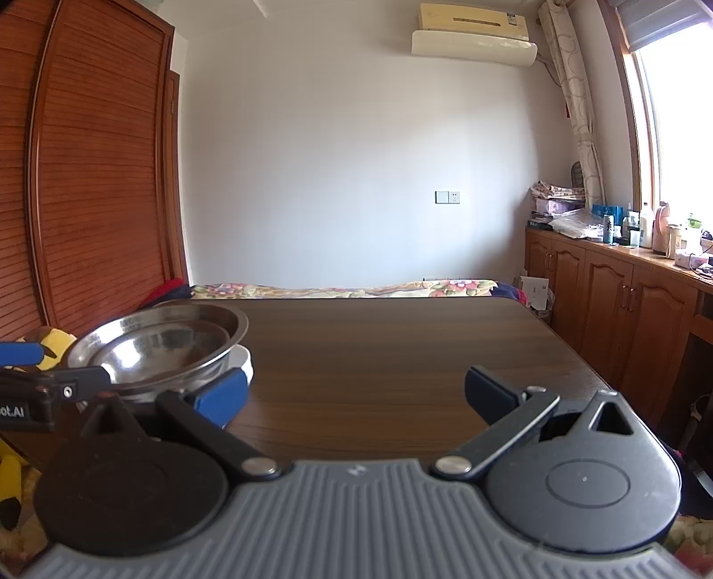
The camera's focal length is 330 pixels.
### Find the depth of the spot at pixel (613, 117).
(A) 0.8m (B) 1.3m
(B)

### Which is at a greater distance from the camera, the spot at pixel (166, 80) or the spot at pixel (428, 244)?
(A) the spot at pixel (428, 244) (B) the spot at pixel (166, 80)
(A)

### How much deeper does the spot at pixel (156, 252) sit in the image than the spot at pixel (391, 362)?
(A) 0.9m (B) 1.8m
(A)

